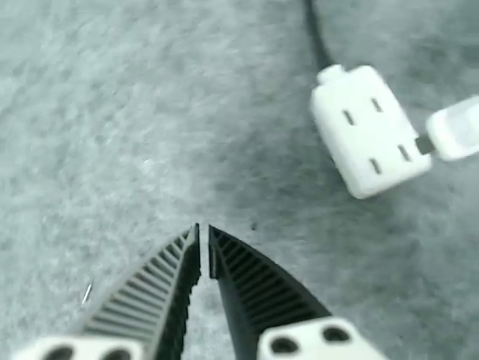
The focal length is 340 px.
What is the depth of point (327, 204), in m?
0.153
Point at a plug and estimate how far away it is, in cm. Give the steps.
Position in the image: (456, 131)
Edge pixels: (449, 105), (469, 155)
Apparent size = sqrt((469 - 449)**2 + (155 - 105)**2) = 54 px
Real size ~ 2.0 cm
Distance from the camera = focal length * real size / apparent size = 340 * 2.0 / 54 = 12.6 cm
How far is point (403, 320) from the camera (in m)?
0.147
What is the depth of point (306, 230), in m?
0.154
